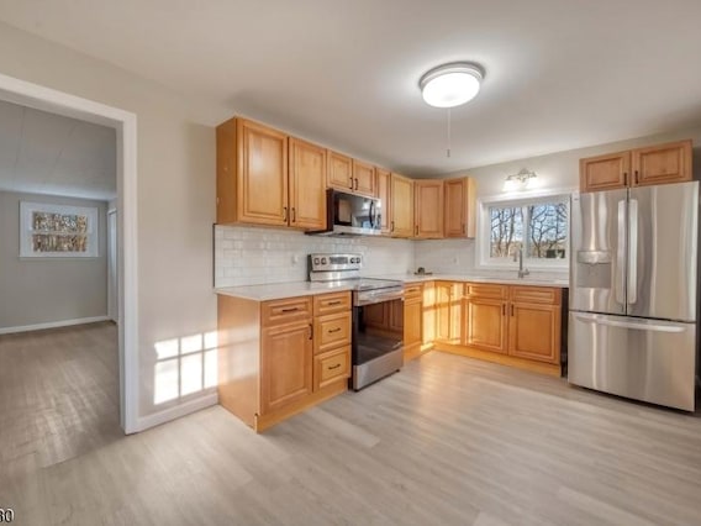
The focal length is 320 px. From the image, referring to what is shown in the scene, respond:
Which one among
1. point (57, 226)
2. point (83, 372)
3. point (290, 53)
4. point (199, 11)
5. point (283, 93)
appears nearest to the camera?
point (199, 11)

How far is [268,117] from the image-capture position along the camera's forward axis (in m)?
2.92

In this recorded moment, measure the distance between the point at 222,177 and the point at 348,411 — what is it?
2119 mm

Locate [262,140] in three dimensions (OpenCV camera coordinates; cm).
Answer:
(-71, -98, 257)

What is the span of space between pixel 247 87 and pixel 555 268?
3826mm

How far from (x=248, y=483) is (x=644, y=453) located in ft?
7.82

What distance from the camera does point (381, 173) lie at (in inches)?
151

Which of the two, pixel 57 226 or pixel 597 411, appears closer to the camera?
pixel 597 411

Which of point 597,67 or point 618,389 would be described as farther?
point 618,389

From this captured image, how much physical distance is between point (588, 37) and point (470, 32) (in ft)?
2.16

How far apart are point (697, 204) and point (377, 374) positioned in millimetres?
2871

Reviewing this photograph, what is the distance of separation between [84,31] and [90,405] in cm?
263

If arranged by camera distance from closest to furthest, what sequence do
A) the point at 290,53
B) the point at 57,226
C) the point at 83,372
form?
the point at 290,53
the point at 83,372
the point at 57,226

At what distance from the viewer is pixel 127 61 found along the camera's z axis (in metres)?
2.03

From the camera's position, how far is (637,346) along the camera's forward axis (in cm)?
273

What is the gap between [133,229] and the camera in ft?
7.07

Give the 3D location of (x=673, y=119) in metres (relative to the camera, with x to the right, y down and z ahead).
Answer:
(2.84, -1.27, 2.93)

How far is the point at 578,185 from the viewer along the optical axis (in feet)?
12.2

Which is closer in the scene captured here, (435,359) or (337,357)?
(337,357)

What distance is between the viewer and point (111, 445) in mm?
2026

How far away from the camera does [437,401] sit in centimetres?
272

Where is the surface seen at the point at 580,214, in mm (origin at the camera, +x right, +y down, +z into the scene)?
(2046, -434, 2942)

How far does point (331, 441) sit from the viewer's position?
2.12 meters
